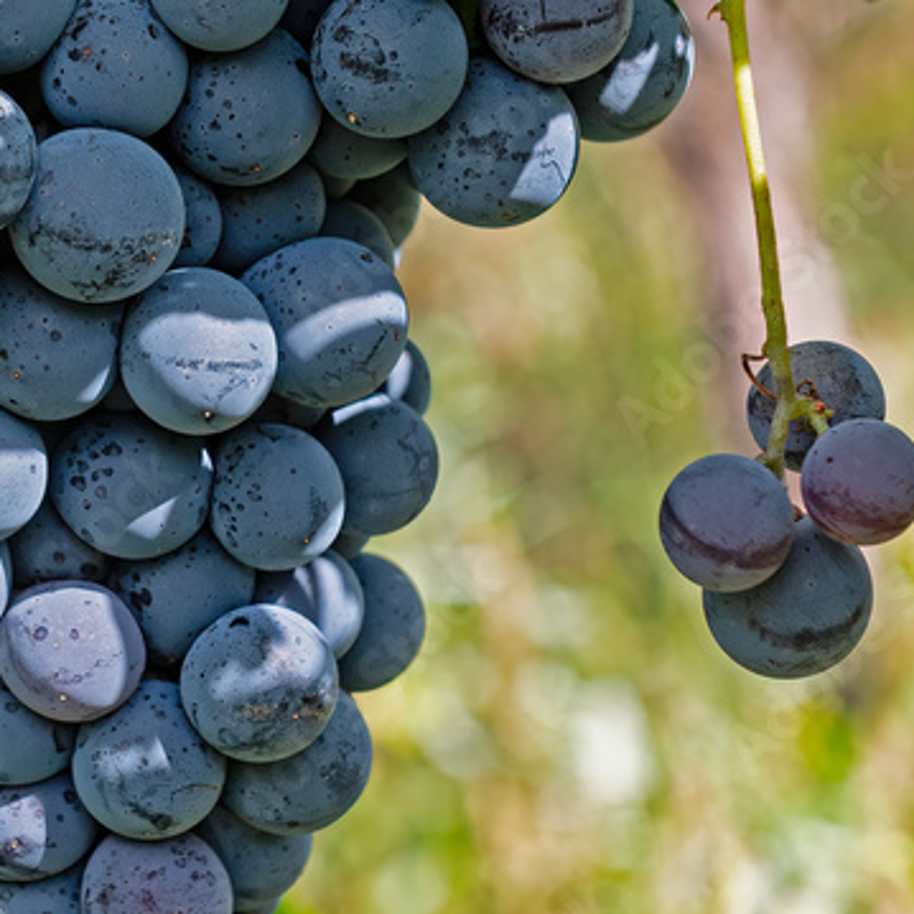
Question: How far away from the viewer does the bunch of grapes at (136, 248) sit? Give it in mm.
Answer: 258 millimetres

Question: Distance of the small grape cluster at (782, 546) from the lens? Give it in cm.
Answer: 26.8 centimetres

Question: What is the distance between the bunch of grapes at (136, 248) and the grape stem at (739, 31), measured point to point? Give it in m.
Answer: 0.066 metres

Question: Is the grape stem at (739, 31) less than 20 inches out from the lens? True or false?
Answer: True

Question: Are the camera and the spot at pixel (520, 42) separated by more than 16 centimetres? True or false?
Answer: True

